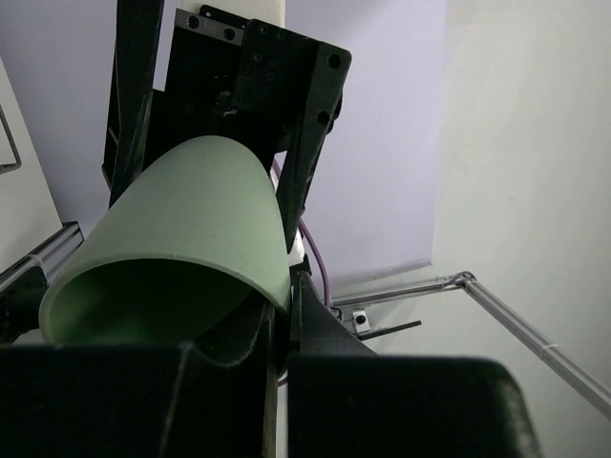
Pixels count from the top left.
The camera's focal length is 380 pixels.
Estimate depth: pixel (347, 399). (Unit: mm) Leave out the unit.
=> 30
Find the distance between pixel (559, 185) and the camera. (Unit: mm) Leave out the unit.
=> 1037
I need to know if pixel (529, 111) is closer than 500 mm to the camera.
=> No.
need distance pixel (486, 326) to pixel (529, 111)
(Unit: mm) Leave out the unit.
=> 664
